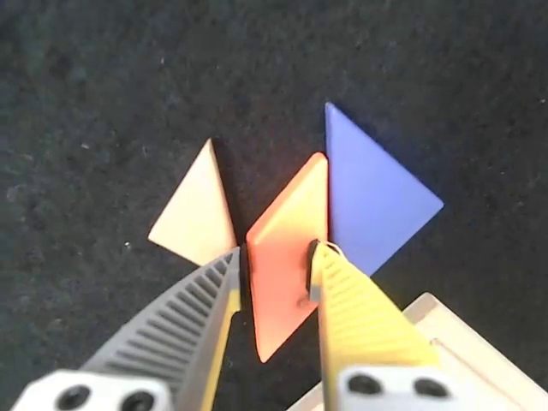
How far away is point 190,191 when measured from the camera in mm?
116

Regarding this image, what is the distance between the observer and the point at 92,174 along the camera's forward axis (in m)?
0.11

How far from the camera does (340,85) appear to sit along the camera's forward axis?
10.8 cm

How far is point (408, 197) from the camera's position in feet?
0.37

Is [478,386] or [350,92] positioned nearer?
[350,92]

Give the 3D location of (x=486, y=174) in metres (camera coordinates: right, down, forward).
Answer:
(0.068, -0.008, 0.120)

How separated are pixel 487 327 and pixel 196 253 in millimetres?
109

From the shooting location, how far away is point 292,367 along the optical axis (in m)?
0.15

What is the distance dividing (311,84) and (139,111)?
0.157 feet

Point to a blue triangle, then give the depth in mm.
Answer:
(372,201), 113 mm

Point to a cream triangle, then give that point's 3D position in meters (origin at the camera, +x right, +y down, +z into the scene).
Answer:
(196, 214), at (-0.021, 0.004, 0.118)

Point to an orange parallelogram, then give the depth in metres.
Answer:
(287, 232), 0.114 metres

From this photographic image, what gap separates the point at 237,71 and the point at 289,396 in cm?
12.1

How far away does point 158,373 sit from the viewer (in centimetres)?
7.7

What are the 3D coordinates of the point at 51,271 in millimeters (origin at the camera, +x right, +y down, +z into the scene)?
(-69, 23, 126)

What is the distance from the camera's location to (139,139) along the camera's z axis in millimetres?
111

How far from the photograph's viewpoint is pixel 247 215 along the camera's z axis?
0.12 m

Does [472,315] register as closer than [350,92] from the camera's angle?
No

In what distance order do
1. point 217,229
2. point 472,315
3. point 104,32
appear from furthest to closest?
point 472,315, point 217,229, point 104,32

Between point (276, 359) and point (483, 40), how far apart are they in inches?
4.80
